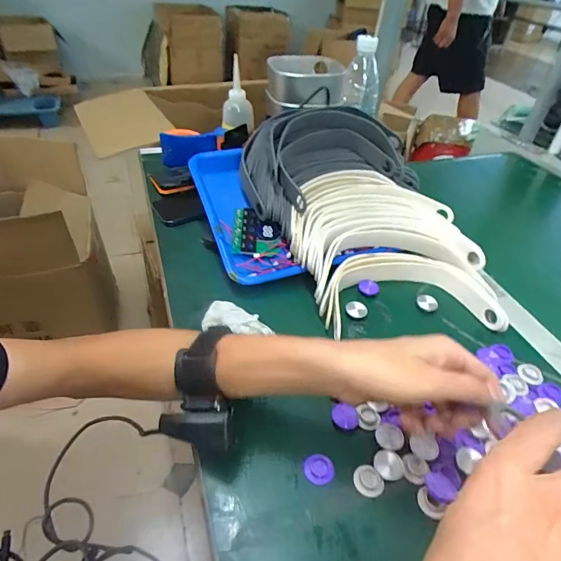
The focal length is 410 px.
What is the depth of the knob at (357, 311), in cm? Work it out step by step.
Opposite edges: (345, 310), (368, 310)
Real span ≈ 2.8 cm
Span in pixels = 368 - 345 = 23 px
Distance = focal length × real span / span in pixels = 410 × 2.8 / 23 = 49.9 cm
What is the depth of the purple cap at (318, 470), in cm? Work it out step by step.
Opposite edges: (318, 454), (318, 486)
Real span ≈ 2.8 cm
Span in pixels = 486 - 454 = 32 px
Distance = focal length × real span / span in pixels = 410 × 2.8 / 32 = 35.9 cm
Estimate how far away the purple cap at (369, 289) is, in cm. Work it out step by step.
Opposite edges: (357, 288), (379, 288)
Real span ≈ 2.8 cm
Span in pixels = 379 - 357 = 22 px
Distance = focal length × real span / span in pixels = 410 × 2.8 / 22 = 52.2 cm
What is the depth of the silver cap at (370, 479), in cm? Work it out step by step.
Opposite edges: (369, 464), (369, 498)
Real span ≈ 2.8 cm
Span in pixels = 498 - 464 = 34 px
Distance = focal length × real span / span in pixels = 410 × 2.8 / 34 = 33.8 cm
